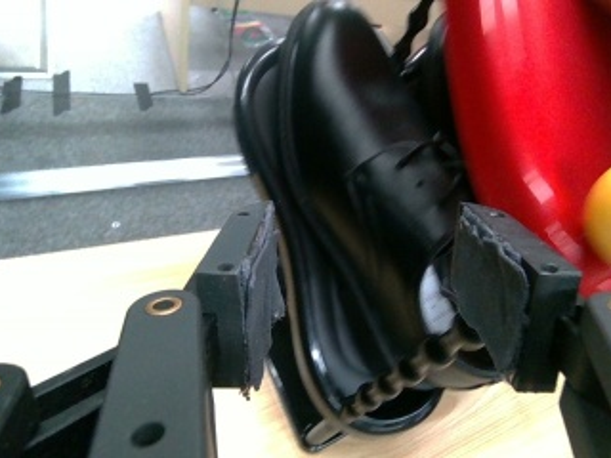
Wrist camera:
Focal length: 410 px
The actual distance between pixel (136, 294) and the black shoe located at (369, 208) is close to 26.4cm.
The difference in camera distance, pixel (277, 420) minus the black shoe located at (369, 208), is 12.1cm.
The 3D distance between pixel (46, 203) and pixel (37, 96) comes to 44.4cm.
The range from the camera to pixel (136, 294) is 40.4cm.
The estimated depth of pixel (270, 128) from the camera is 29.6cm.
The camera sees pixel (46, 203) at a depth of 116.2cm.
The z-distance from the camera to pixel (543, 409) is 44.2cm.
Looking at pixel (273, 380) and pixel (37, 96), the one further back is pixel (37, 96).
